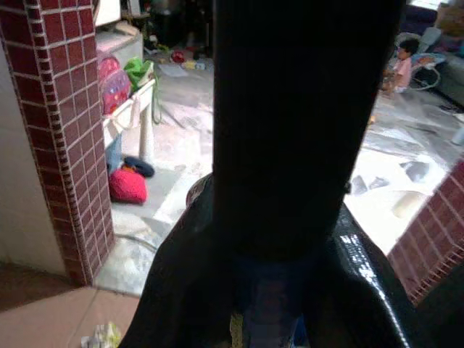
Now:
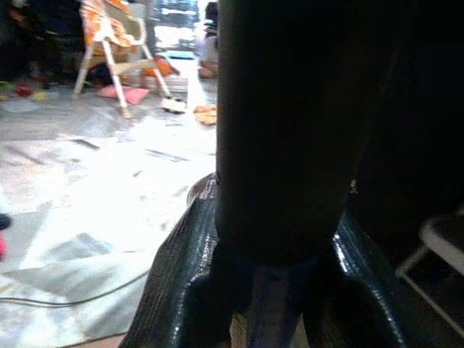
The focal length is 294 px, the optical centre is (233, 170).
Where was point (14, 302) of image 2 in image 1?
[146, 247]
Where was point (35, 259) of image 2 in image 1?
[167, 215]
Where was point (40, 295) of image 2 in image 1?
hidden
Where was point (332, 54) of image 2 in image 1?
on the gripper
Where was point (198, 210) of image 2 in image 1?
on the gripper
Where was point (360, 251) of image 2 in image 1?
on the gripper
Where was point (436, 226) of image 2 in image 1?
out of view
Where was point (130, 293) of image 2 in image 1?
hidden
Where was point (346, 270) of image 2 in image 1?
on the gripper
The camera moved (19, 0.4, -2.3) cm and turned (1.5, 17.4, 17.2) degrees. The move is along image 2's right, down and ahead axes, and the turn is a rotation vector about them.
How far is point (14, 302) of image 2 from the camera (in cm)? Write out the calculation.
Same point in image 1: (146, 247)
Lens distortion: small
With the camera's turn undone = (146, 247) rotated by (-1.5, -17.4, -17.2) degrees = (70, 307)
Shift in x = 70 - 14 = 56 px
Pixels from centre = 70 - 233 = -163 px
Depth = (focal length * move right - pixels from centre * move ahead) / shift = (294 * 19 - (-163) * (-2.3)) / 56 = (5586 - 374.9) / 56 = 5211.1 / 56 = 93.1 cm
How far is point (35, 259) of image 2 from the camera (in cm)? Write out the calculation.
Same point in image 1: (167, 215)
Lens distortion: small
With the camera's turn undone = (167, 215) rotated by (-1.5, -17.4, -17.2) degrees = (84, 263)
Shift in x = 84 - 35 = 49 px
Pixels from centre = 84 - 233 = -149 px
Depth = (focal length * move right - pixels from centre * move ahead) / shift = (294 * 19 - (-149) * (-2.3)) / 49 = (5586 - 342.7) / 49 = 5243.3 / 49 = 107.0 cm
